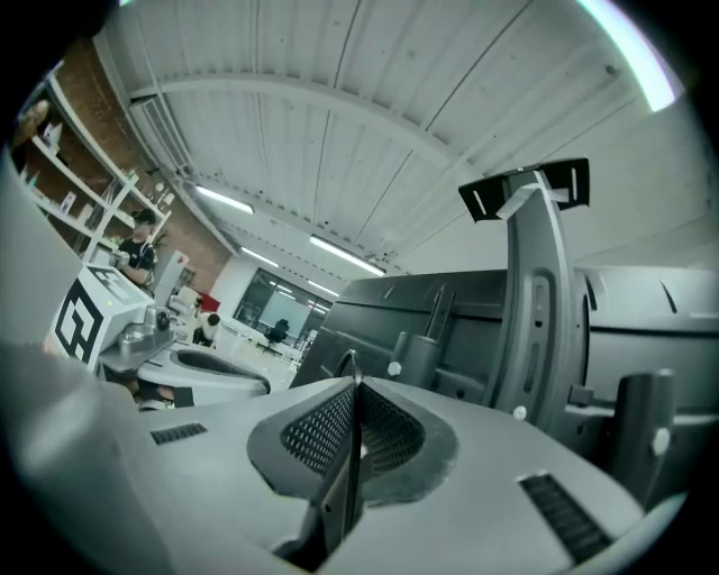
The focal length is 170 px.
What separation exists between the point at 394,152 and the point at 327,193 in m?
0.998

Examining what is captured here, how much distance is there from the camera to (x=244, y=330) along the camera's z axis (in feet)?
9.550

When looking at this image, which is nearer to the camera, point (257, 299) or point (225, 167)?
point (225, 167)

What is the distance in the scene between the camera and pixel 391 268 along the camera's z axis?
2860 mm

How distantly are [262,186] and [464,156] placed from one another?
2576 millimetres

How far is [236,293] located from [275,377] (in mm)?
3346

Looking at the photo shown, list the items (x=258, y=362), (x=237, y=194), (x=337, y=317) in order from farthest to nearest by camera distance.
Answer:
1. (x=258, y=362)
2. (x=237, y=194)
3. (x=337, y=317)

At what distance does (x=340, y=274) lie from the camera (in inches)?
167.48

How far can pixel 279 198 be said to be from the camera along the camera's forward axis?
2.183 meters

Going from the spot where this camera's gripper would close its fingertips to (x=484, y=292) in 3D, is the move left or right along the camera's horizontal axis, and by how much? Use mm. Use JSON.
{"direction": "right", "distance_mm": 233}

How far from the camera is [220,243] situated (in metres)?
4.228

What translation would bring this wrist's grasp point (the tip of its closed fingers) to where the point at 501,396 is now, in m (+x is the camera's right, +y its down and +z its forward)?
(0.129, 0.038, 0.006)

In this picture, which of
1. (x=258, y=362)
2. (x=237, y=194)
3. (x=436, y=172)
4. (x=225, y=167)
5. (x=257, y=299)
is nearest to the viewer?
(x=436, y=172)

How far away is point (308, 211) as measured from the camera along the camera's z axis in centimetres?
227.7

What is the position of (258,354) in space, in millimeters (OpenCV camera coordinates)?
(-2941, 1660, 4141)

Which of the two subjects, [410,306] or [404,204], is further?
[404,204]

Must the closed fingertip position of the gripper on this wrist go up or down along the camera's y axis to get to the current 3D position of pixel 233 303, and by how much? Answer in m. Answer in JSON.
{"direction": "down", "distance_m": 0.245}

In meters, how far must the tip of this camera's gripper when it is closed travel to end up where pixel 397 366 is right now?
0.067

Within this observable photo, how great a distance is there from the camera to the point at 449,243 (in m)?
1.831

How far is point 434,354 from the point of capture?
0.159 m

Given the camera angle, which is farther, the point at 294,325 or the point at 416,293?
the point at 294,325

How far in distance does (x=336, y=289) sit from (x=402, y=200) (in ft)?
10.938

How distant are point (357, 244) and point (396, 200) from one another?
1.174m

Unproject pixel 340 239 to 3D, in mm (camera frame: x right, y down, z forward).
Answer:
(-380, -886, 2641)

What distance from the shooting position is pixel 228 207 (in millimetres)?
2854

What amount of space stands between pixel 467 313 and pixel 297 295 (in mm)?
5740

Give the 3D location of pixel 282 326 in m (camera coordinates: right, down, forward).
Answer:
(-2.692, 1.036, 5.204)
